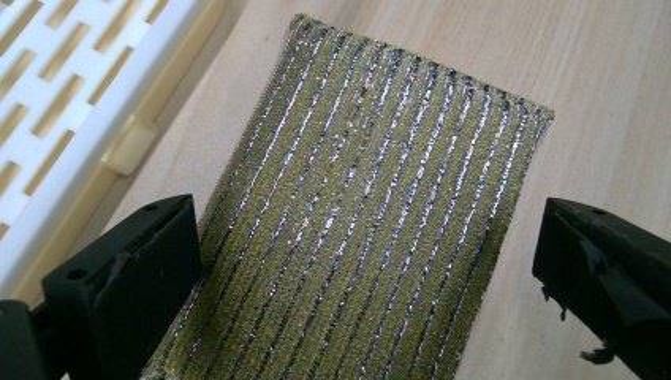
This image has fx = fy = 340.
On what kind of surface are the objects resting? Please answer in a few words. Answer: A light wood-grain surface
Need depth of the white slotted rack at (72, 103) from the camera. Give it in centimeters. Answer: 10.7cm
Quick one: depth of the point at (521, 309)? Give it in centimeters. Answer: 11.4cm
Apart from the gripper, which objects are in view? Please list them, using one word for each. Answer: Cloth, rack
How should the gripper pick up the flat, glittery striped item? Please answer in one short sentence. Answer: It should pinch the item gently by one edge and lift it slowly.
